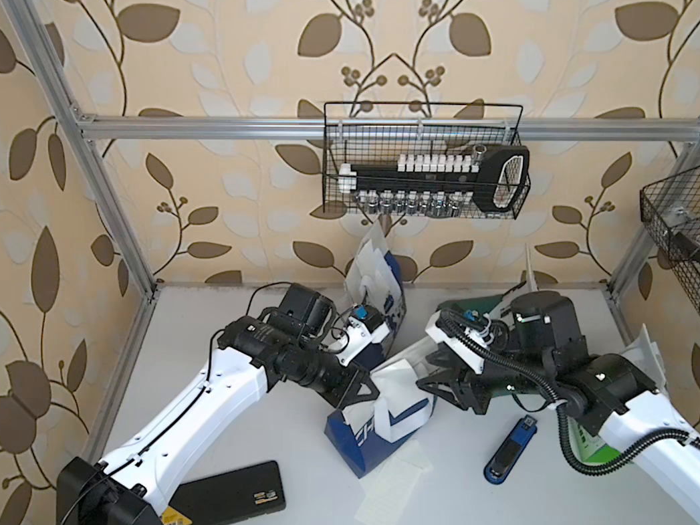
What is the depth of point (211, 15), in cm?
80.6
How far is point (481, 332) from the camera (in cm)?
61.3
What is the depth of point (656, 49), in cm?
83.7
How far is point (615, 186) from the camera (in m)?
1.045
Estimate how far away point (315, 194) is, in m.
0.852
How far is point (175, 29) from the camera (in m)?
0.823
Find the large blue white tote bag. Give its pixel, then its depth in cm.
(374, 268), 100.8 cm
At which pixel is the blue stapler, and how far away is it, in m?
(505, 459), 0.939 m
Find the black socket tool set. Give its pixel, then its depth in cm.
(489, 177), 85.3 cm
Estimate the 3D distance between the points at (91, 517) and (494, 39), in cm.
91.1
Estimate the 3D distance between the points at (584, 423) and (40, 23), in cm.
102.0
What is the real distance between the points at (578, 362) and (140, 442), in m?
0.481
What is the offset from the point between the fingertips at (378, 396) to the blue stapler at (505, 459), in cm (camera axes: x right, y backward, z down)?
25.2, -17.5, 14.2
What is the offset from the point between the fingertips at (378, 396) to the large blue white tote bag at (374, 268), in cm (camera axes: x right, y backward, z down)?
0.5, -24.3, -23.2
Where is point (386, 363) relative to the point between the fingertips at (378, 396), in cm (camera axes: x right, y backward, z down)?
1.1, 1.6, -5.2
